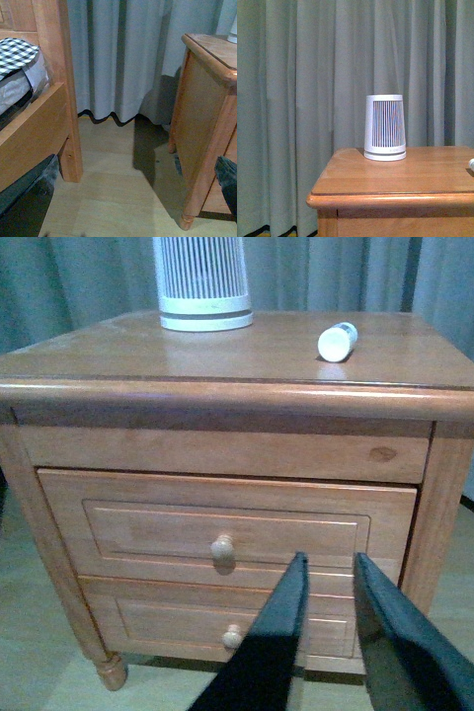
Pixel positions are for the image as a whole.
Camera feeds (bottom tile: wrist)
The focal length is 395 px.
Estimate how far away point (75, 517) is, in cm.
41.8
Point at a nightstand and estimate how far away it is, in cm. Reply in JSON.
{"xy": [227, 448], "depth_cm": 35.7}
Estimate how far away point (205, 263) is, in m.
0.475
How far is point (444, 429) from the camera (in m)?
0.329
